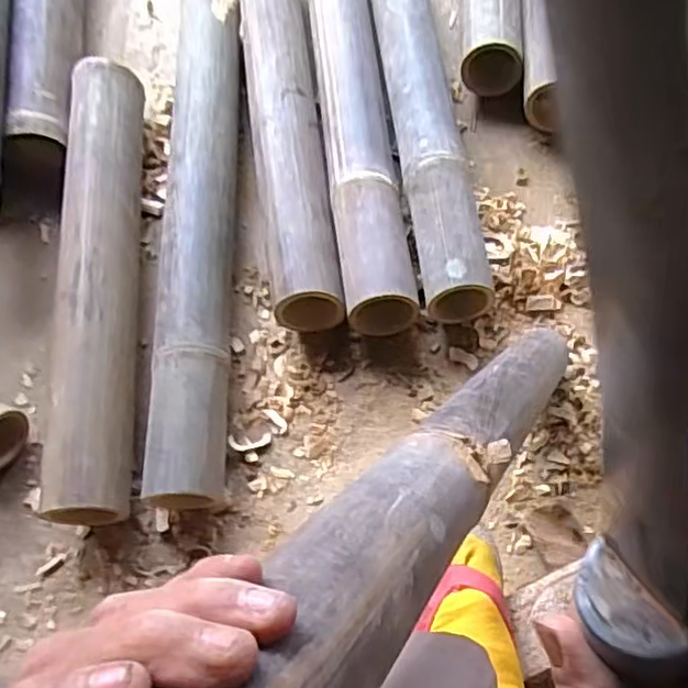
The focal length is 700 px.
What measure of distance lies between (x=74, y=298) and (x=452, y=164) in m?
0.377

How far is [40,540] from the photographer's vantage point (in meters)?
0.692

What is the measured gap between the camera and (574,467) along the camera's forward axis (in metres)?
0.628

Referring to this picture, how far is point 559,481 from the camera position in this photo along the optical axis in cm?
62.7

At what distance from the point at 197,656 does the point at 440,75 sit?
2.391 ft

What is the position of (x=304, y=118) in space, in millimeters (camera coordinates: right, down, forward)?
(-32, -226, 786)

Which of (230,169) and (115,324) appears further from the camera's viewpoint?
(230,169)

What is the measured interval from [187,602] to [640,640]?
0.122 metres

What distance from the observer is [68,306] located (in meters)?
0.707

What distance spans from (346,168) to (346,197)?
32 millimetres

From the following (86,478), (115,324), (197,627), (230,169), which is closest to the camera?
(197,627)

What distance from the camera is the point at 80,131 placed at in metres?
0.789

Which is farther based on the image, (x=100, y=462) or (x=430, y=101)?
(x=430, y=101)

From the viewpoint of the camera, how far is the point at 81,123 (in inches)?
31.26

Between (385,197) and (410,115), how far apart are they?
0.097 m

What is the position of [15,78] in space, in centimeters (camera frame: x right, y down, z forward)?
(-31.8, -25.5, 82.0)

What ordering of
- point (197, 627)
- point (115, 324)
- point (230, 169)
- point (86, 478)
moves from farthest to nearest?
point (230, 169), point (115, 324), point (86, 478), point (197, 627)

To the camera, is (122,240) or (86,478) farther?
(122,240)

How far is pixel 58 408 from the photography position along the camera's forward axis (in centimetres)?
65.7

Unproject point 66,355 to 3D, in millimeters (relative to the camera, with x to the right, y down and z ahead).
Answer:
(-242, 17, 684)

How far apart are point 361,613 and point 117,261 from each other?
594mm

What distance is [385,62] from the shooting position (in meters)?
0.810

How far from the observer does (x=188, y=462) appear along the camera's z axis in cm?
63.5
